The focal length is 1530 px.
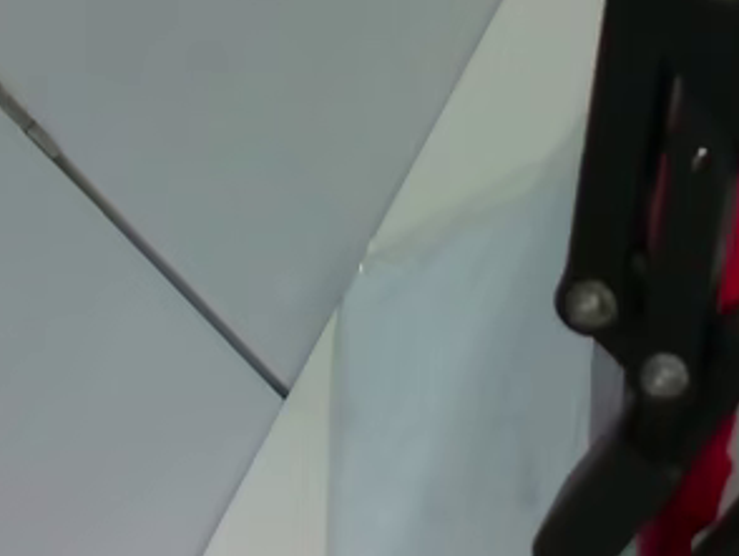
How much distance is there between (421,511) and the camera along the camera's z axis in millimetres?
433

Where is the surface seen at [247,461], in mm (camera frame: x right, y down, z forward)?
(-38, 57, 476)

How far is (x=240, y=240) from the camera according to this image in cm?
46.3

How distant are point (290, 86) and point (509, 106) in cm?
8.4

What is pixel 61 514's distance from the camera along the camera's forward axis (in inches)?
16.60

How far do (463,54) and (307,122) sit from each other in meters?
0.084

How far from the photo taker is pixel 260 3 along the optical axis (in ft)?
1.498

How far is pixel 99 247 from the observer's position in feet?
1.379

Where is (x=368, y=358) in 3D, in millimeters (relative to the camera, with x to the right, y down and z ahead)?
(0, 25, 479)

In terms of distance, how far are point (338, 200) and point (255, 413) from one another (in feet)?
0.245

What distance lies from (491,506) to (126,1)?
0.556 feet

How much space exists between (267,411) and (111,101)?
4.63 inches

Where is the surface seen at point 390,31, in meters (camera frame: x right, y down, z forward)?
(0.007, -0.081, 0.506)

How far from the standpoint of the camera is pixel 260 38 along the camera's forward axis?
45.9 cm

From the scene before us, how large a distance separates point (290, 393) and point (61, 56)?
140mm

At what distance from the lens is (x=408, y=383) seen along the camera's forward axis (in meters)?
0.464

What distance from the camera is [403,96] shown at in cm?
51.6

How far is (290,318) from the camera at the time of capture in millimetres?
485
